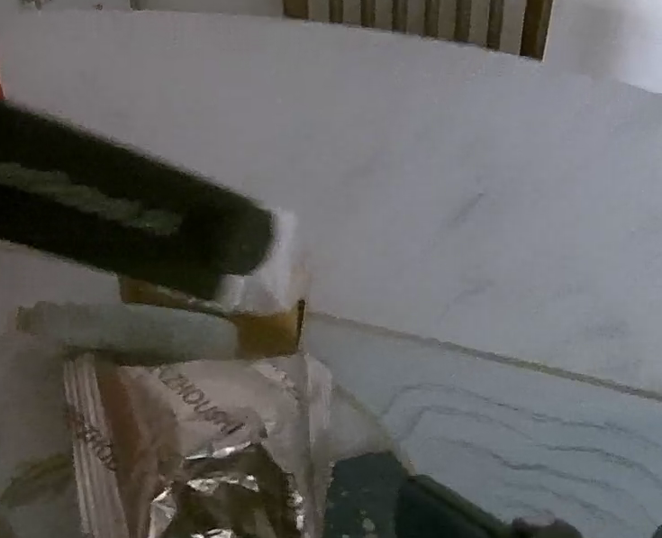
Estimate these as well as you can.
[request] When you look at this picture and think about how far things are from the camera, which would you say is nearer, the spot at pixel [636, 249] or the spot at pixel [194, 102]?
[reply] the spot at pixel [636, 249]
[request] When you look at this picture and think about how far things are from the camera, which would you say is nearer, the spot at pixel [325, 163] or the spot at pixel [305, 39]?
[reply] the spot at pixel [325, 163]
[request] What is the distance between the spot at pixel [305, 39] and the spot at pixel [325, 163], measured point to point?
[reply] 168 mm
